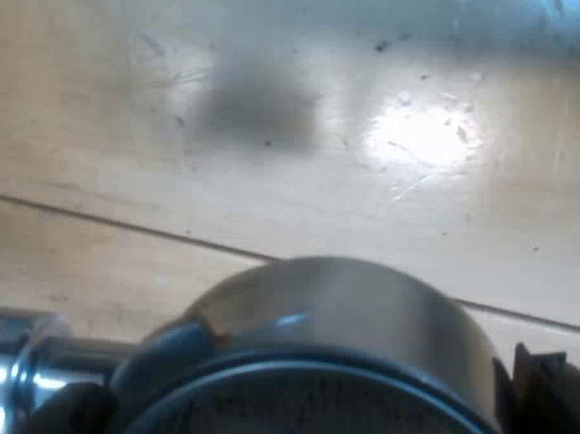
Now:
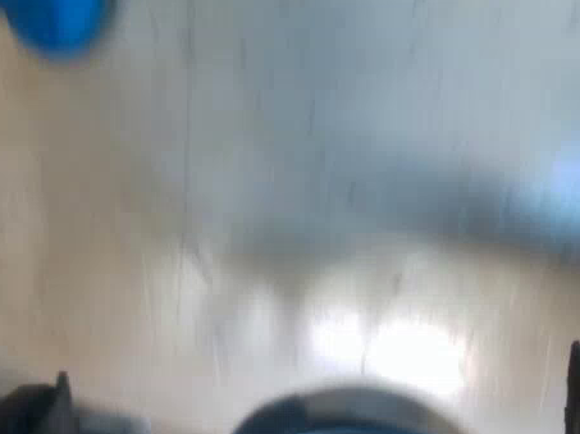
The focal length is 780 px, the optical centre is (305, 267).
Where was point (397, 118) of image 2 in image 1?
out of view
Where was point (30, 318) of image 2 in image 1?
out of view
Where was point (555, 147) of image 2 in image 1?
out of view
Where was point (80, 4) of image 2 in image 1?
out of view
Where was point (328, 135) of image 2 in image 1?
out of view
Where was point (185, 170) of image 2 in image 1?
out of view
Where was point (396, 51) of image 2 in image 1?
out of view
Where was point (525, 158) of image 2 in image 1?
out of view
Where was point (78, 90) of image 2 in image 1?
out of view
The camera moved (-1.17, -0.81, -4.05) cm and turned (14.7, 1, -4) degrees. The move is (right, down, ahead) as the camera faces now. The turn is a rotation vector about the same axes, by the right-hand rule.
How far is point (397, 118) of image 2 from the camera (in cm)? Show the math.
Same point in image 1: out of view, so can't triangulate
Depth: about 28.2 cm
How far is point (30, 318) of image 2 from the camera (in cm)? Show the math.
Same point in image 1: out of view, so can't triangulate
Depth: about 36.4 cm
